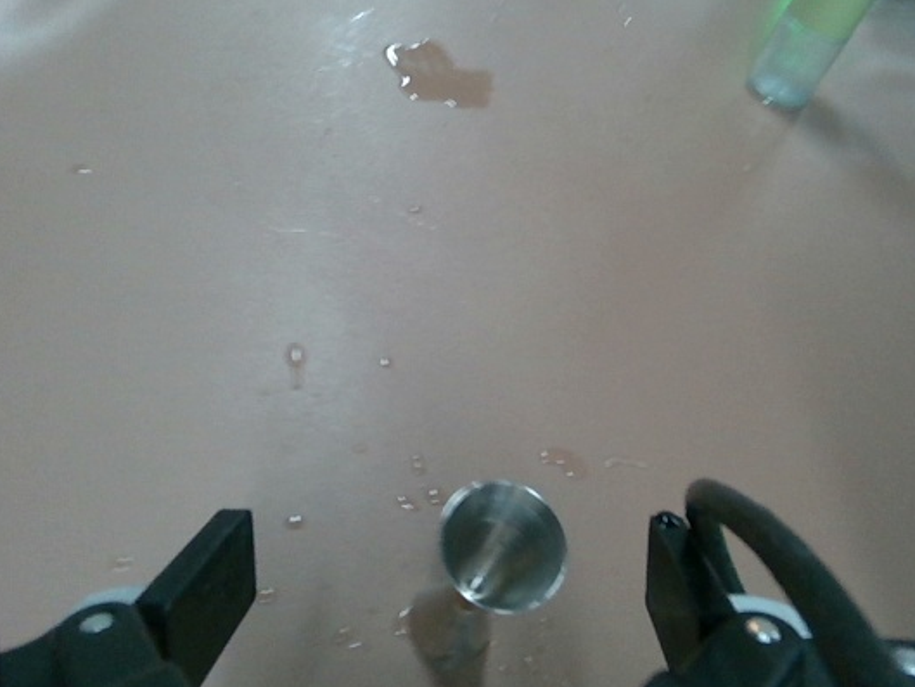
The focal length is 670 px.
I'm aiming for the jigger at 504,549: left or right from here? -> right
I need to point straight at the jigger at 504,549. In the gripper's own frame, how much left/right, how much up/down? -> right by 0.015 m; down by 0.047 m
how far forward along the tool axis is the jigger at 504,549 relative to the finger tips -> 0.097 m
